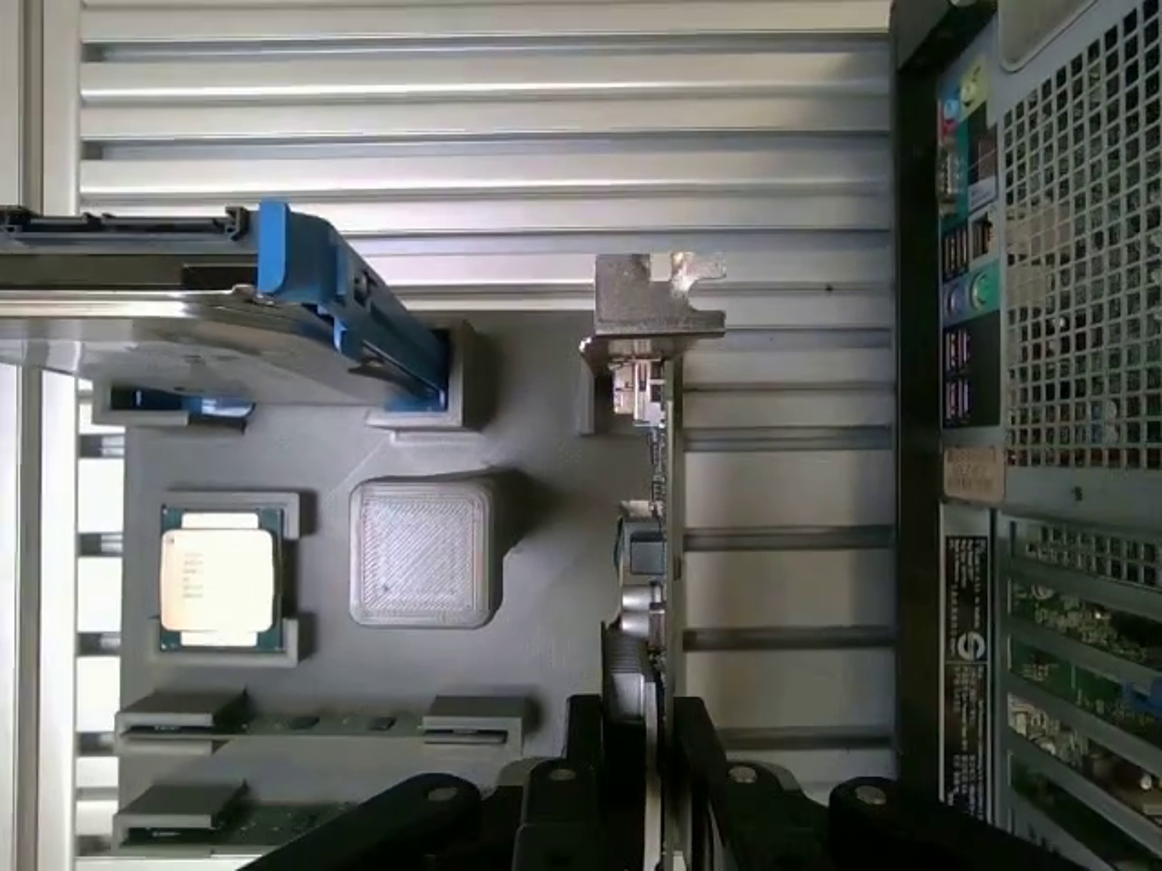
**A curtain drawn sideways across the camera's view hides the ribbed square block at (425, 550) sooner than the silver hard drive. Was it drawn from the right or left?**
right

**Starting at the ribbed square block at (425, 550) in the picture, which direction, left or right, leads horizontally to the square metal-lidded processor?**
left

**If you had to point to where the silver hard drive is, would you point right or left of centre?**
left

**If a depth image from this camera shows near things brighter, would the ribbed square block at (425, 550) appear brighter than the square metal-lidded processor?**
yes

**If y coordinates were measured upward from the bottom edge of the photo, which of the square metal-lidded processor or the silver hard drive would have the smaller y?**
the square metal-lidded processor

